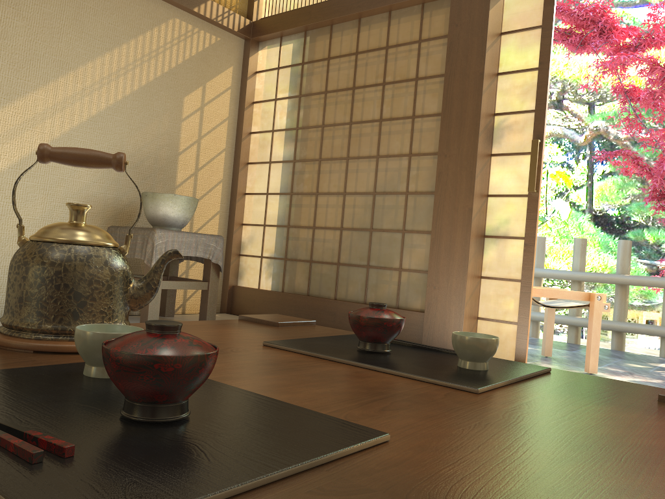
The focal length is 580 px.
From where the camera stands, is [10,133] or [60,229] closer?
[60,229]

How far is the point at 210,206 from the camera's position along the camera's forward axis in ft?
14.8

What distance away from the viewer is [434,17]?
3.72 metres

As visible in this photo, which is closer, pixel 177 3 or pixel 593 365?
pixel 593 365

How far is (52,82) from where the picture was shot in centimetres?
351

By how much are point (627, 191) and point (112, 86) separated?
7.50 metres

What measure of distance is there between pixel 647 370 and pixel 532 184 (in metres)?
1.95

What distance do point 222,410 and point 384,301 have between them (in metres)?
3.29

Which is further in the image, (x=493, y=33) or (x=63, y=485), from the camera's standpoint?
(x=493, y=33)

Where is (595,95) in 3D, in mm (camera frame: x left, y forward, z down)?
(-4004, 8778, -2351)

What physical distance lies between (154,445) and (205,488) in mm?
88

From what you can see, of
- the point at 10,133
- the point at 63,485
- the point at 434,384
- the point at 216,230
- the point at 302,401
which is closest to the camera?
the point at 63,485

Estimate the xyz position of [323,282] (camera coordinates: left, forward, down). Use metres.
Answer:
(0.06, 4.13, 0.24)

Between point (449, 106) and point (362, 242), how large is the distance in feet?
3.48

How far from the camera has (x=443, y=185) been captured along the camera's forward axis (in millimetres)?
3491

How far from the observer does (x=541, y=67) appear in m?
3.36

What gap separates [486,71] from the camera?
11.1ft

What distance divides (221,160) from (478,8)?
2.22m

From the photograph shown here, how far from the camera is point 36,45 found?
3.43 metres

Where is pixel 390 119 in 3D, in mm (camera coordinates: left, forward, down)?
(-390, 3863, -873)

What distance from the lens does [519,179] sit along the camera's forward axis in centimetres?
341

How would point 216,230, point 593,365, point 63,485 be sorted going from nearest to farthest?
1. point 63,485
2. point 593,365
3. point 216,230

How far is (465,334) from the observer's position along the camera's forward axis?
955 mm
